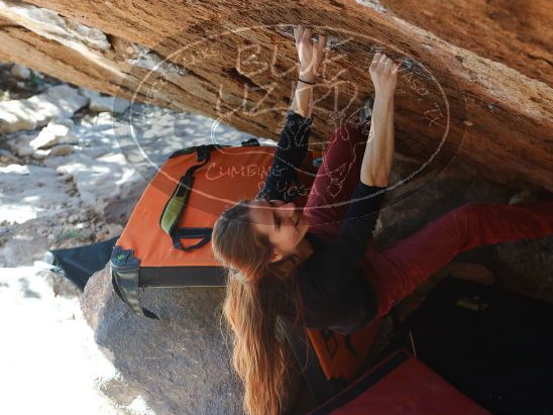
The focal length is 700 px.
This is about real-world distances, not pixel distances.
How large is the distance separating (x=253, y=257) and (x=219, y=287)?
69 centimetres

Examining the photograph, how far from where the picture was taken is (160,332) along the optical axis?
321 cm

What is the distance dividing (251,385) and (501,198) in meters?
1.80

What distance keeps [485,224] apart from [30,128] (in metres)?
6.29

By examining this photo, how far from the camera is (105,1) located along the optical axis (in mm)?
2725

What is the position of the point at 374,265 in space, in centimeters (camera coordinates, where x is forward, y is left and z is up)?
(271, -38, -22)

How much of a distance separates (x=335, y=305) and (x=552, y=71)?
1139 mm

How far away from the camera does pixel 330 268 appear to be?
2.41 metres

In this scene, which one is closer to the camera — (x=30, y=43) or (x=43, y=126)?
(x=30, y=43)

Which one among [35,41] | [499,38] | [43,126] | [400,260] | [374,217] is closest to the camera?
[499,38]

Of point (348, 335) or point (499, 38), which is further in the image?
point (348, 335)

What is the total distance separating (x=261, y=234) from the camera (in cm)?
233

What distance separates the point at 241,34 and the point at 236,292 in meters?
0.94

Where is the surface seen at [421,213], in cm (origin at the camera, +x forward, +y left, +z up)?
(375, -77, -3)

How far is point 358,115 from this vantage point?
2.83 meters

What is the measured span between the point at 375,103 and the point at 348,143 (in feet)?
1.58

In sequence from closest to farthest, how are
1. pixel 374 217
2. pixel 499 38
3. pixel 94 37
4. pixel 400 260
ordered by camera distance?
pixel 499 38, pixel 374 217, pixel 400 260, pixel 94 37

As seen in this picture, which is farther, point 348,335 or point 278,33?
point 348,335

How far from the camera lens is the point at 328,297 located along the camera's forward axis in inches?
97.5

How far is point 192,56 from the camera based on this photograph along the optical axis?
10.5 ft

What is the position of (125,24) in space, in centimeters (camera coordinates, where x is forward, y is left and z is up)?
(294, 62, 75)

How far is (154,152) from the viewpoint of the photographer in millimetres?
2858

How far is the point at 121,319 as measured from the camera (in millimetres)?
3295
